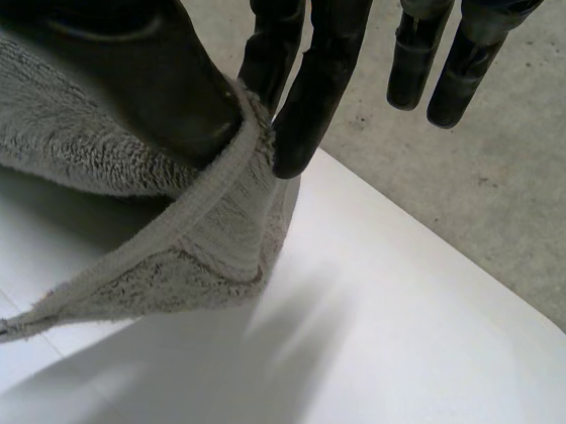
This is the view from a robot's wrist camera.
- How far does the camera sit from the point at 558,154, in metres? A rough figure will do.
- 0.53 metres
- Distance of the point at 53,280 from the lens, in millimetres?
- 196 millimetres
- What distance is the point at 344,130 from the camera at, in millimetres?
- 650 millimetres
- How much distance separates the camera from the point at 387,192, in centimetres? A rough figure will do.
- 64 centimetres
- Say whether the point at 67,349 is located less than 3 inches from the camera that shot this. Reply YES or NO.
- NO
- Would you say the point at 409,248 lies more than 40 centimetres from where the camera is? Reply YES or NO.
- YES
